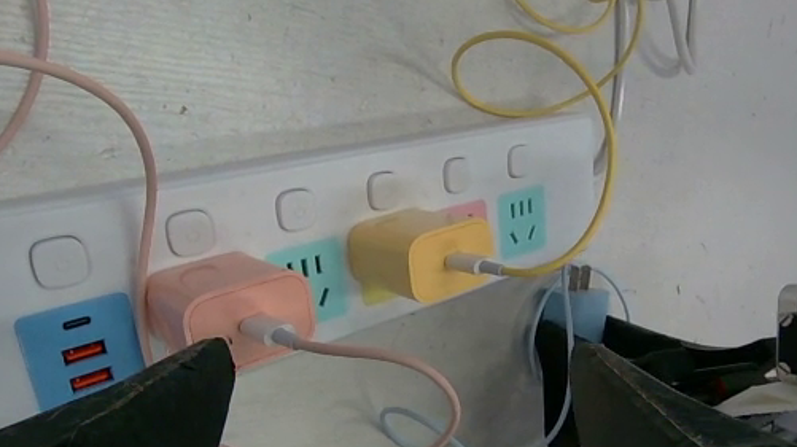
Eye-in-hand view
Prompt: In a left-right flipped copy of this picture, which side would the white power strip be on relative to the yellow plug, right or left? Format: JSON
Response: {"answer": "right"}

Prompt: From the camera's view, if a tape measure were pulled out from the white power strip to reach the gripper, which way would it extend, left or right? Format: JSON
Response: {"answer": "right"}

